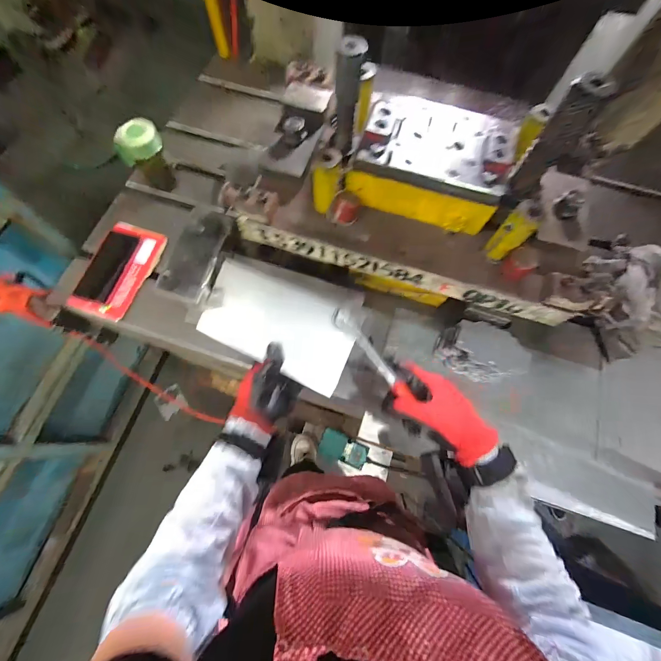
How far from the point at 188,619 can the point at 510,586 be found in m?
0.315

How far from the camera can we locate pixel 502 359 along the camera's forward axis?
0.531 metres

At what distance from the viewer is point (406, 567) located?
24.2 cm

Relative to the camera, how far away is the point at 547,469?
1.786ft

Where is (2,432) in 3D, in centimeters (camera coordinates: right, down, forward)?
(-96.5, 29.9, 89.9)

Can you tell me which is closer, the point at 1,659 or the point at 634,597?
the point at 1,659

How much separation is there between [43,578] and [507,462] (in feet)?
5.816

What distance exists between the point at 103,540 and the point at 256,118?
1.766m

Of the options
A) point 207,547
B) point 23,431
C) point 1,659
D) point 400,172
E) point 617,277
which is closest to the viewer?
point 207,547

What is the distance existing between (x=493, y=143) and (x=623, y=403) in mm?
510

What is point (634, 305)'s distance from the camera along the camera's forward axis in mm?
583

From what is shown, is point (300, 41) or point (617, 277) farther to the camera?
point (300, 41)

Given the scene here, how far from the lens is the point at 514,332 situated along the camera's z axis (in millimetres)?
648

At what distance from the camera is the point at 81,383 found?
113.6 cm

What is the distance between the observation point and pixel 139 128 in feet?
1.947

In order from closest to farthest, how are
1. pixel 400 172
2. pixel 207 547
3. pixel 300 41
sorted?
pixel 207 547, pixel 400 172, pixel 300 41

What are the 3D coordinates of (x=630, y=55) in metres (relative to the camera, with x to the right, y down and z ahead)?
(0.621, -0.568, 0.632)

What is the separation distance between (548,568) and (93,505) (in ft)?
5.618

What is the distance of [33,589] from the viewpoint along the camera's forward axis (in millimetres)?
1175

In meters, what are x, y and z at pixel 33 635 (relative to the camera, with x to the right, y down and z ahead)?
(-1.140, 1.170, 1.173)

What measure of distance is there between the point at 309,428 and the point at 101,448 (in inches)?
35.56

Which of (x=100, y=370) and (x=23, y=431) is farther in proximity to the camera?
(x=100, y=370)

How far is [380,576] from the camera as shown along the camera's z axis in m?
0.225
